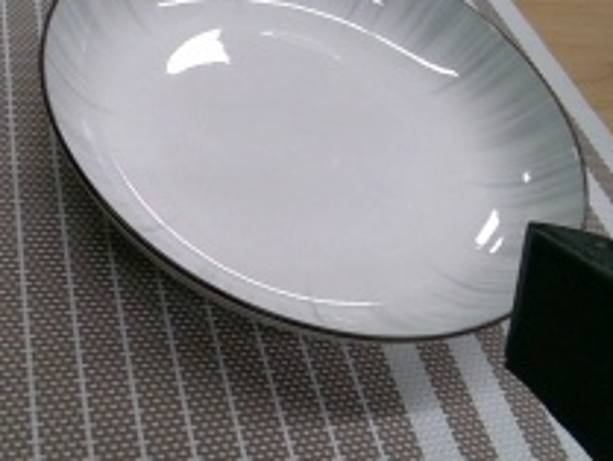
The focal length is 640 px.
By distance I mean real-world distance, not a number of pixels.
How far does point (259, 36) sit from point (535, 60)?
0.14 m

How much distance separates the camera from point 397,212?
22.9 centimetres

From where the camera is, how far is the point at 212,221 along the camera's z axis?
19.4 centimetres

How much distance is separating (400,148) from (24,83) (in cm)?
13.9

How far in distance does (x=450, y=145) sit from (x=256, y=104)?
74 mm

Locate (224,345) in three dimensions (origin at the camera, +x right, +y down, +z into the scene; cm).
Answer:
(-2.3, 3.2, 17.8)

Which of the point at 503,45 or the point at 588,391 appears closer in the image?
the point at 588,391

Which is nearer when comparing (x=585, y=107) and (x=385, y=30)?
(x=385, y=30)

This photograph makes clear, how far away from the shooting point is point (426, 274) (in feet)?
0.68

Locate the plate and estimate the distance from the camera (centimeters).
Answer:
(303, 130), 23.9 centimeters

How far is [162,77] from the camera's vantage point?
22.0cm

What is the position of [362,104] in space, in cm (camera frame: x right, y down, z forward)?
(2.1, -5.0, 25.7)

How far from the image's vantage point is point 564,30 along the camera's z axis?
1.137ft

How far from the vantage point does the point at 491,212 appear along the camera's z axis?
0.23 metres

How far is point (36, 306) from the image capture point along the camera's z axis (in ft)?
0.54

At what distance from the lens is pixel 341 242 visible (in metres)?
0.21

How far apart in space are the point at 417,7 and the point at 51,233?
6.84 inches
